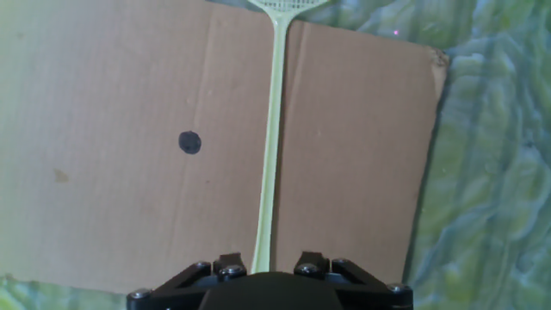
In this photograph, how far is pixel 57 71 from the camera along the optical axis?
35.9 cm

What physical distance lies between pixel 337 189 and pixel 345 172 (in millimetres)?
18

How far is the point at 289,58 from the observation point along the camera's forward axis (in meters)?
0.372

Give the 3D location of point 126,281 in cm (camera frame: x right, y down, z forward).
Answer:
(-14.6, 12.6, 37.9)

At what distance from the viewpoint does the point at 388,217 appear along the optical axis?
391mm

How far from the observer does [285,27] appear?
1.211 ft

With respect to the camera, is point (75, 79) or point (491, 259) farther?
point (491, 259)

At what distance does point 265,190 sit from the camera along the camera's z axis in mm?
379

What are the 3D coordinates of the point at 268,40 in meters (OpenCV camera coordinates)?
(-0.010, -0.105, 0.370)

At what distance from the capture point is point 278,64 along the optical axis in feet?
1.218

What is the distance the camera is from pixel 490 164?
15.72 inches

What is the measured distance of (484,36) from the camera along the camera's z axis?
39.0 cm

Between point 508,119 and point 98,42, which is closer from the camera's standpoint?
point 98,42

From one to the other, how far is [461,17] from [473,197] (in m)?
0.181

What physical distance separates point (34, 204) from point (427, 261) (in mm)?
389

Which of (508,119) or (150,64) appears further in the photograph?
(508,119)

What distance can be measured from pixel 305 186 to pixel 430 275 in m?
0.162

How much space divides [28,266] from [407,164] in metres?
0.379

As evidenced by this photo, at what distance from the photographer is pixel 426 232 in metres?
0.401

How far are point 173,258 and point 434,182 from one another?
27.2cm

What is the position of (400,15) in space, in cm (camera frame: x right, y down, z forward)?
(12.0, -13.3, 38.3)
